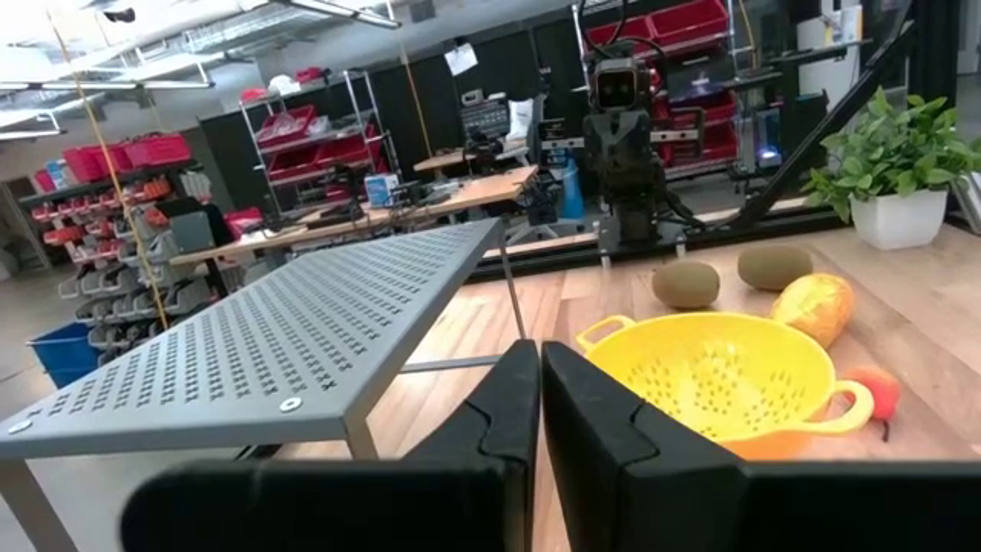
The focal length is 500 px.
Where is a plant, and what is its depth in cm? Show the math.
Pixel: (905, 155)
Opposite edges: (871, 102), (902, 195)
Span in pixels = sqrt((902 - 871)^2 + (195 - 102)^2) = 98 px
Real span ≈ 10.6 cm
Depth = focal length * real span / span in pixels = 500 * 10.6 / 98 = 54.1 cm
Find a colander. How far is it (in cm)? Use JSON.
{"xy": [730, 370], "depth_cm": 32.2}
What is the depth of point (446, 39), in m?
4.744
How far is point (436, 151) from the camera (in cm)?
492.9
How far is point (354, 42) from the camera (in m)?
4.870
